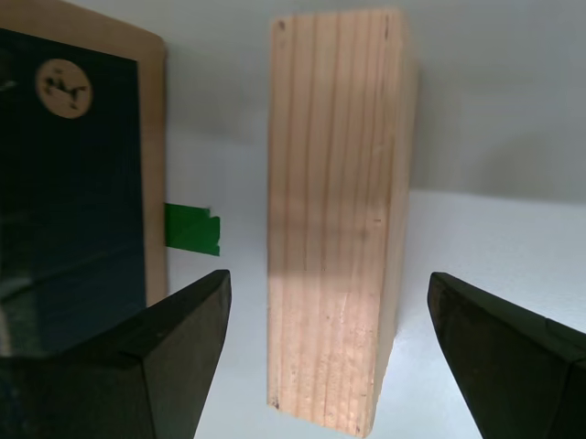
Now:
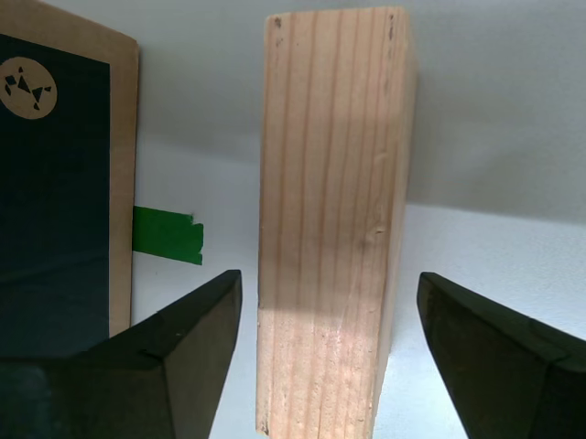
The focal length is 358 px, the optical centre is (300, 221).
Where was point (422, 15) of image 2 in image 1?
[424, 9]
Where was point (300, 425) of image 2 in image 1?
[308, 400]
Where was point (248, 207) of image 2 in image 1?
[259, 198]
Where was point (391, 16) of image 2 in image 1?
[386, 17]
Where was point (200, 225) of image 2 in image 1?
[217, 218]
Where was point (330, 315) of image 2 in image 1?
[333, 299]
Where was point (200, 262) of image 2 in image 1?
[217, 254]
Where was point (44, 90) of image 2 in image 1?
moved
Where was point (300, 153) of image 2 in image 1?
[304, 147]
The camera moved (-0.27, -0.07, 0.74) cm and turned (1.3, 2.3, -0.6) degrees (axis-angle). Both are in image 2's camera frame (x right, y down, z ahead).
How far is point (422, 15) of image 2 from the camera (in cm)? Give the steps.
Same point in image 1: (424, 9)
Lens distortion: small
Without the rotation = (424, 9) rotated by (-1.3, -2.3, 0.6) degrees = (409, 24)
Disparity in x = 409 - 422 = -13 px
Pixels from centre = 409 - 300 = 109 px
Depth = (focal length · move right - pixels from centre · move ahead) / disparity = (358 · (-0.27) - 109 · 0.74) / (-13) = (-96.66 - 80.66) / (-13) = -177.32 / (-13) = 13.6 cm
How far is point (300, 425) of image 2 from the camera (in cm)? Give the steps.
Same point in image 1: (308, 400)
Lens distortion: small
Without the rotation = (308, 400) rotated by (-1.3, -2.3, 0.6) degrees = (292, 410)
Disparity in y = 410 - 425 = -15 px
Pixels from centre = 410 - 221 = 189 px
Depth = (focal length · move down - pixels from centre · move ahead) / disparity = (358 · (-0.07) - 189 · 0.74) / (-15) = (-25.06 - 139.86) / (-15) = -164.92 / (-15) = 11.0 cm
